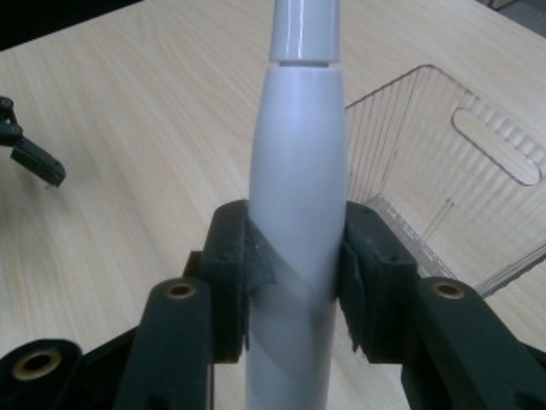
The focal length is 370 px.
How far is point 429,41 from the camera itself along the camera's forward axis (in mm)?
401

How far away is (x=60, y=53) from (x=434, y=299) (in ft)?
1.547

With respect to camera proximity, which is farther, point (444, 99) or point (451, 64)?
point (451, 64)

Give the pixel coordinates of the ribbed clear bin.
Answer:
(483, 181)

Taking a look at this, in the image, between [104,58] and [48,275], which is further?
[104,58]

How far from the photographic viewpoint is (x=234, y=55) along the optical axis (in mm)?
397

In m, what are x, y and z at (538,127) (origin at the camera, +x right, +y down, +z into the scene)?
(0.233, -0.068, 0.334)

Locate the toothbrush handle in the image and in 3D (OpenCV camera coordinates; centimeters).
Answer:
(297,195), at (0.5, -0.2, 8.3)

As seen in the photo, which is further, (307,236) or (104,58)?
(104,58)

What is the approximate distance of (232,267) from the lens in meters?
0.071

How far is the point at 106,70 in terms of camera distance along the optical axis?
0.389 metres

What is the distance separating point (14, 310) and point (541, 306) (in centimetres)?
35.9

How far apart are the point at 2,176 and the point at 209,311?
0.343 metres

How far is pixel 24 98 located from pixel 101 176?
14.9 centimetres

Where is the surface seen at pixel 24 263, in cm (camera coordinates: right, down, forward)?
(-18.8, 4.5, 27.1)

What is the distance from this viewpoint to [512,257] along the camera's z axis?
0.211 meters

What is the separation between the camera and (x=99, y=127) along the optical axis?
0.344 meters

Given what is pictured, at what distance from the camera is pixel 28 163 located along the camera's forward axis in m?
0.270

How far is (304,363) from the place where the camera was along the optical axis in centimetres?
9.4
